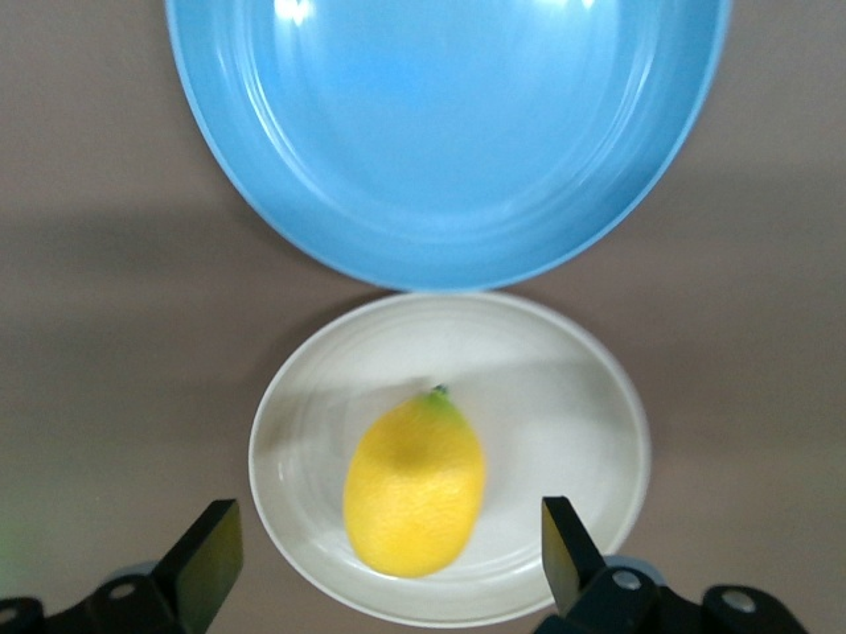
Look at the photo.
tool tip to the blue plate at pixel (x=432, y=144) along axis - 0.071 m
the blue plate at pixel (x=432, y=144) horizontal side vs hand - right
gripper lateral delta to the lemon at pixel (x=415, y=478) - right 0.007 m
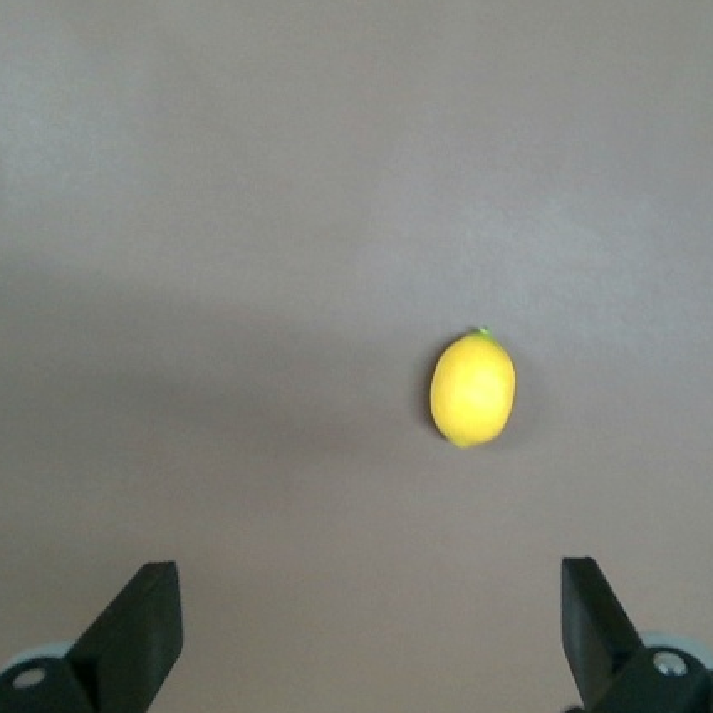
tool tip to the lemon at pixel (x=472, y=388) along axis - 0.299 m
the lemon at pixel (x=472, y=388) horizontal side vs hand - right
